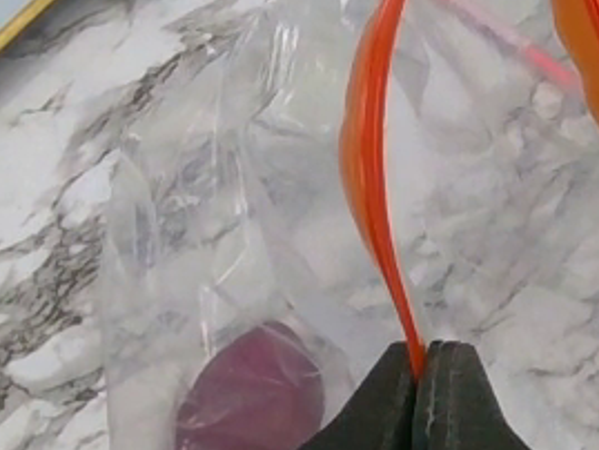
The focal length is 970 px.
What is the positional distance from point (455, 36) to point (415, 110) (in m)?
0.048

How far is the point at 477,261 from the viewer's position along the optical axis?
39.5cm

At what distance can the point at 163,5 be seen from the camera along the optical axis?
49.4cm

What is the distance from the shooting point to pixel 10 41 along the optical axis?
490mm

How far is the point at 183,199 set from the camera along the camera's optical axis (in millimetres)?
416

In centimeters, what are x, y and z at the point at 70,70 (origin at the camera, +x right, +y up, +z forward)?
(-10.4, 7.2, 47.6)

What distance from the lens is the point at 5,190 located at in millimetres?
442

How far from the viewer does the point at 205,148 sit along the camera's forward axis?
1.399 ft

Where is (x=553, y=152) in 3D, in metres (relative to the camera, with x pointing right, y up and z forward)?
(0.112, 0.032, 0.413)

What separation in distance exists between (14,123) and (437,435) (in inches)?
15.46

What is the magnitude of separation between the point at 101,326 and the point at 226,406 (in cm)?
7.2

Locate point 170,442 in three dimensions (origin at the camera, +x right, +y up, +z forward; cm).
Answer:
(-4.5, -7.9, 36.4)

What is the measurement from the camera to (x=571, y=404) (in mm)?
359

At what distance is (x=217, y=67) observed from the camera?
45.6 centimetres

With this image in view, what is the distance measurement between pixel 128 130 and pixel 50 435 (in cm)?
14.3

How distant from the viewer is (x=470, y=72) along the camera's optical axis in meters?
0.435
